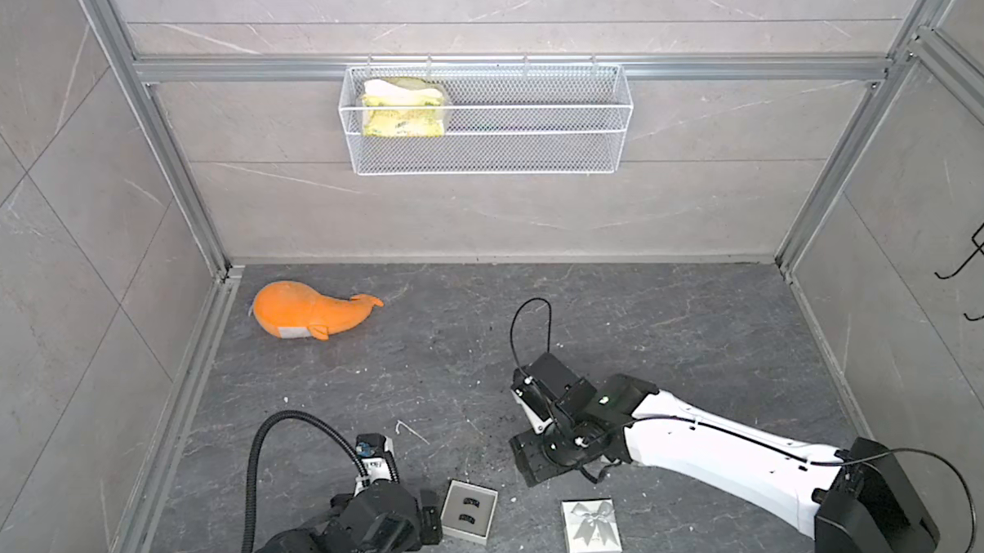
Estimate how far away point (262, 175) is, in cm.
109.6
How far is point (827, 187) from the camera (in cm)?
109.5
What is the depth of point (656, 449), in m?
0.571
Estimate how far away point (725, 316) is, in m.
1.143
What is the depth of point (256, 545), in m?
0.870
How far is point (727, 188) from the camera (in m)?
1.135
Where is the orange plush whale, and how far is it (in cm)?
(293, 310), 105.6 cm
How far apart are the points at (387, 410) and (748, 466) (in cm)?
63.3
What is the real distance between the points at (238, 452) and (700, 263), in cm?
95.4
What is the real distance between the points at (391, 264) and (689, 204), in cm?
60.6
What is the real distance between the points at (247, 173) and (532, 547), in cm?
81.7
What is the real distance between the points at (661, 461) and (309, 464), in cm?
58.8
